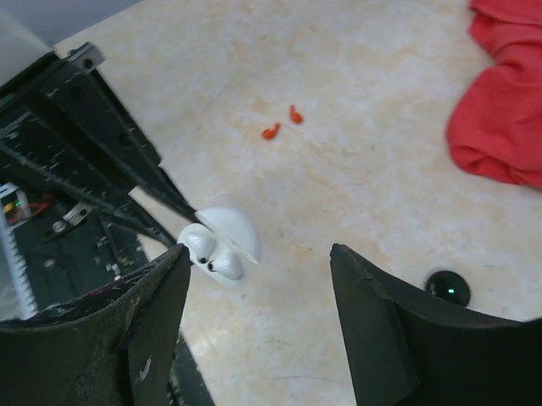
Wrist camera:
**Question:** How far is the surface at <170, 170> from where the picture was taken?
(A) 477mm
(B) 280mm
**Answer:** A

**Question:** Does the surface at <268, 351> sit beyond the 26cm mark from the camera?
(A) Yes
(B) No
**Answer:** A

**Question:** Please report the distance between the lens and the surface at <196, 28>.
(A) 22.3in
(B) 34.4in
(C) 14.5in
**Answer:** A

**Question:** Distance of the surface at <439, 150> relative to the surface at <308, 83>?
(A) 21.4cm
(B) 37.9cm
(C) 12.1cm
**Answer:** A

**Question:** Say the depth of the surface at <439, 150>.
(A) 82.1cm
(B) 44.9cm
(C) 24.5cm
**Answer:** B

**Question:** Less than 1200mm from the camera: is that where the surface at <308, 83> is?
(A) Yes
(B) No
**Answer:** A

